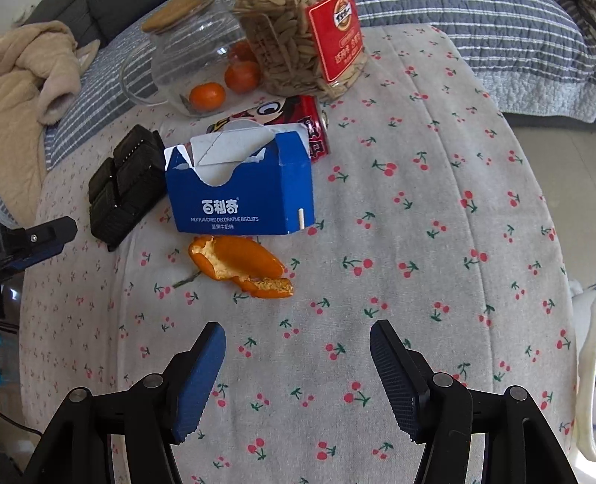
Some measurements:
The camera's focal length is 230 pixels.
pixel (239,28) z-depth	0.18 metres
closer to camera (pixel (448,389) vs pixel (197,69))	Pixel (448,389)
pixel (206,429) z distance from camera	0.15 metres
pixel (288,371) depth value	0.16 metres
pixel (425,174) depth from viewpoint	0.18 metres
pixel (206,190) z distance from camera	0.16 metres
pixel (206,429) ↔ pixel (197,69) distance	0.31 metres
